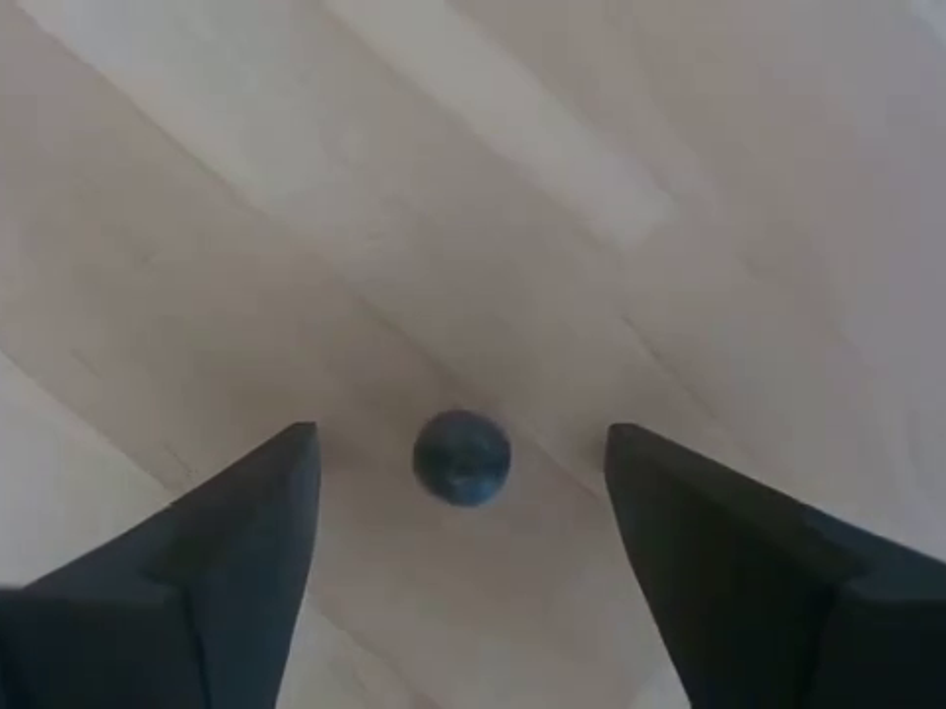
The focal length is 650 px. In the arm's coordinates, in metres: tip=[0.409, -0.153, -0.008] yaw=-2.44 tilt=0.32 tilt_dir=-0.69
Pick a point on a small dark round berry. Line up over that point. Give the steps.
Small dark round berry: at (460, 463)
Going straight down, the gripper lands at: (477, 463)
Offset right in the picture ≈ -0.004 m
Offset up in the picture ≈ 0.000 m
Picture right, in the arm's axes = (cos(yaw), sin(yaw)) = (cos(-2.44), sin(-2.44)) = (-0.764, -0.645)
Picture up, in the arm's axes = (-sin(yaw), cos(yaw)) = (0.645, -0.764)
Move = offset right × picture right + offset up × picture up = -0.004 × (-0.764, -0.645) + 0.000 × (0.645, -0.764) = (0.003, 0.003) m
New position = tip + move = (0.409, -0.153) + (0.003, 0.003) = (0.412, -0.150) m
Length of the move = √(0.003² + 0.003²) = 0.004 m
Lined up before the move (within 0.02 m)? 0.004 < 0.02, so yes
